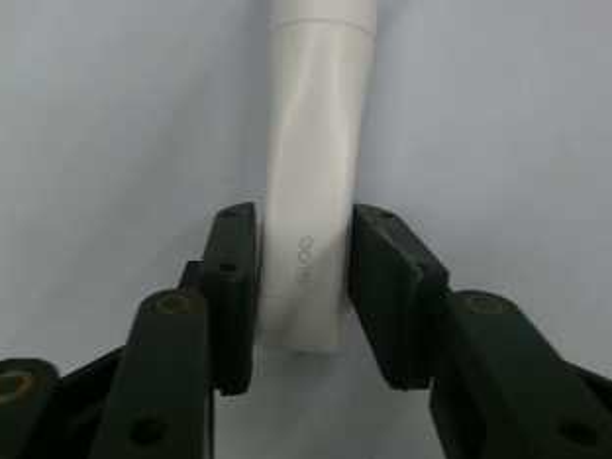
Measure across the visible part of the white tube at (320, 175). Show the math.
Actual size ~ 1.9 cm
Edges: (267, 172), (353, 177)
Size in the image = sqrt((353 - 267)**2 + (177 - 172)**2) = 86 px
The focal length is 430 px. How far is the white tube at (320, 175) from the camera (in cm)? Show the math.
Depth = focal length * actual size / size in the image = 430 * 1.9 / 86 = 9.5 cm
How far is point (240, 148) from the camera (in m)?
0.113
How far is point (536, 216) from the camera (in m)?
0.109
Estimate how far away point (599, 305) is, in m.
0.109
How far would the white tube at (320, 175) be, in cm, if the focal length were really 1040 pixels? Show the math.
Depth = focal length * actual size / size in the image = 1040 * 1.9 / 86 = 23.0 cm
